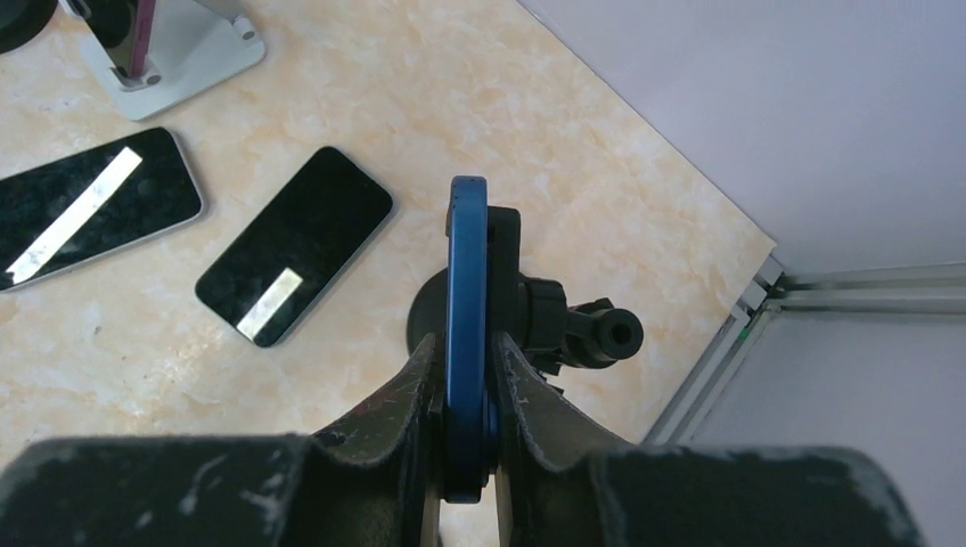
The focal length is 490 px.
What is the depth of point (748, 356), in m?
0.48
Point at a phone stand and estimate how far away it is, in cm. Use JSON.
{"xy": [206, 46], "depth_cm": 35.3}
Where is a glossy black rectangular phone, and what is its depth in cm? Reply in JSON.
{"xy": [279, 264], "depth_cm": 35.7}
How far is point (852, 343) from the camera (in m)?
0.39
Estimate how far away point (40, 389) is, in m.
0.33
